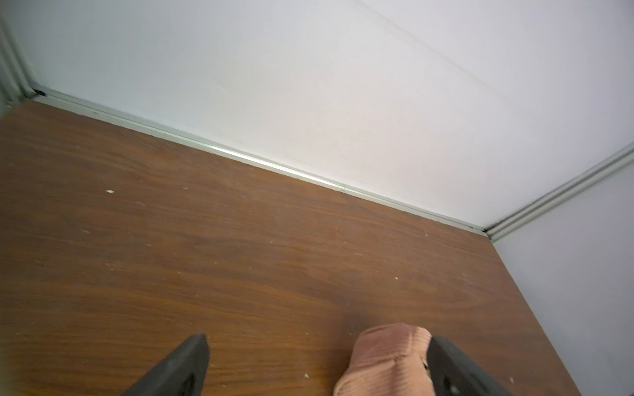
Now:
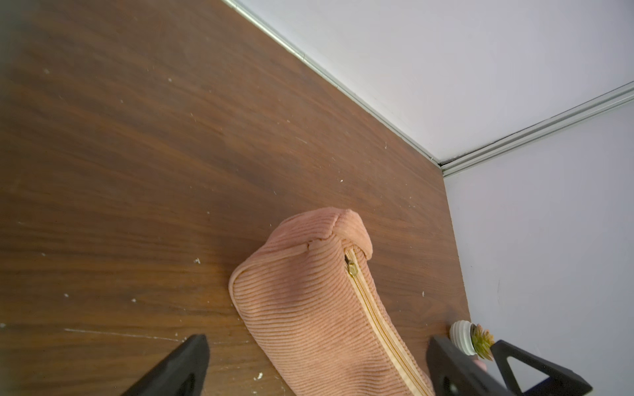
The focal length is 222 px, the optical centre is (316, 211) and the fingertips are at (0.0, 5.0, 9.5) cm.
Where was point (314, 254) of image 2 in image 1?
[401, 368]
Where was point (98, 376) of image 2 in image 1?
out of view
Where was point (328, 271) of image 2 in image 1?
[415, 380]
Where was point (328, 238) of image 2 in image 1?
[410, 355]
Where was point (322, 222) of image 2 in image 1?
[401, 342]
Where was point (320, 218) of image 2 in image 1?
[399, 338]
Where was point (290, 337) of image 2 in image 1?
out of view
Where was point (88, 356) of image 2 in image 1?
out of view
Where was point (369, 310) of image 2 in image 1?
out of view
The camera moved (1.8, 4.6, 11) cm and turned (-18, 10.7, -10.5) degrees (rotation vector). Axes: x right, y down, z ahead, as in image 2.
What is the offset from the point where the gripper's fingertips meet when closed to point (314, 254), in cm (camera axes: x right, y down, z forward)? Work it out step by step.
Match in image 1: (401, 368)
Lens distortion: small, but non-square pixels can throw off triangulation
Depth ≈ 16.2 cm
Right of the camera ≈ -0.2 cm
Down from the camera ≈ 2.9 cm
Offset = (right, down, depth) - fingertips = (-0.2, 2.9, 16.2) - (0.0, 5.0, 9.5) = (-0.2, -2.1, 6.7) cm
Between the fingers? no
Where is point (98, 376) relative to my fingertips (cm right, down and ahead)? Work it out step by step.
Match in image 1: out of view, so can't triangulate
Depth ≈ 14.6 cm
Right of the camera ≈ -14.5 cm
Down from the camera ≈ 10.2 cm
Offset = (right, down, depth) - fingertips = (-14.5, 10.2, 14.6) - (0.0, 5.0, 9.5) = (-14.5, 5.2, 5.1) cm
Between the fingers? no
